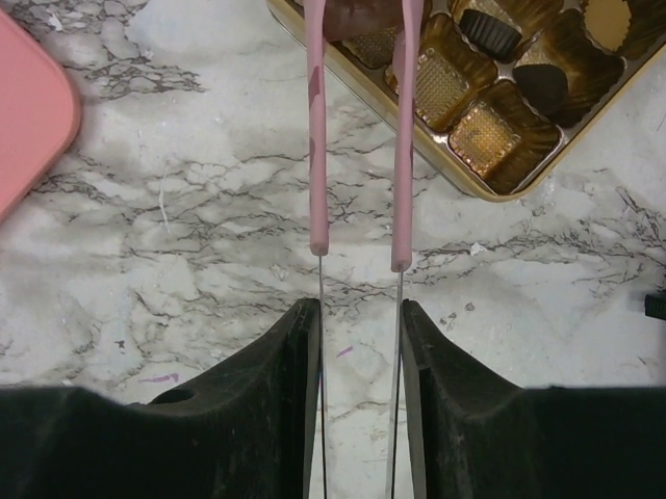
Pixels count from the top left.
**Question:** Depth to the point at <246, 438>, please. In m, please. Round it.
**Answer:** 0.06 m

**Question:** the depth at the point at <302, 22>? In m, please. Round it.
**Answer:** 0.21 m

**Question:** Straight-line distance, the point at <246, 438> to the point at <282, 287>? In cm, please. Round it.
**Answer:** 22 cm

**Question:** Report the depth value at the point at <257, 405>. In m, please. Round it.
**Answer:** 0.07 m

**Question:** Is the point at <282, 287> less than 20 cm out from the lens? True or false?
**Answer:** false

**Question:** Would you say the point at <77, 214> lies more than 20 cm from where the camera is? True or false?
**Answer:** true

